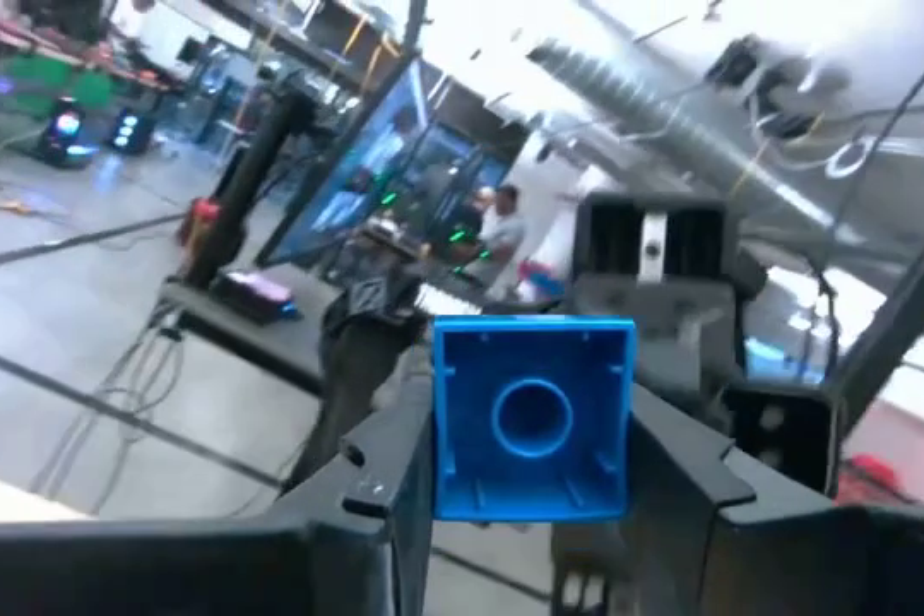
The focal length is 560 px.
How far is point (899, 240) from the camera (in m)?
3.604
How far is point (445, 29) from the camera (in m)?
4.295
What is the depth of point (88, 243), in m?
3.213
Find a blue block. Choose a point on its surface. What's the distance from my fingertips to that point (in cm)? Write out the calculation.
Where the fingertips would meet: at (510, 410), depth ≈ 11.0 cm
Blue block: at (533, 370), depth ≈ 9.0 cm
Forward = object depth − fingertip depth = 9.0 − 11.0 = -2.0 cm
Right of the fingertips ≈ 0.2 cm
Down from the fingertips ≈ -1.0 cm
Total distance = √(forward² + right² + down²) = √((-2.0)² + 0.2² + (-1.0)²) = 2.2 cm
